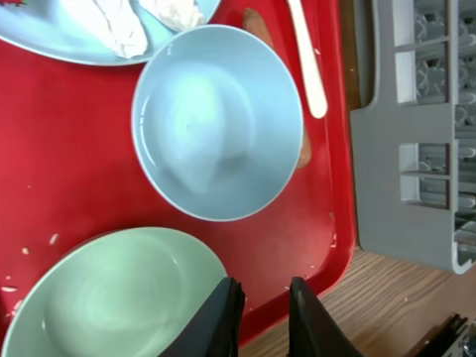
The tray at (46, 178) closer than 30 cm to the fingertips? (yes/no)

Yes

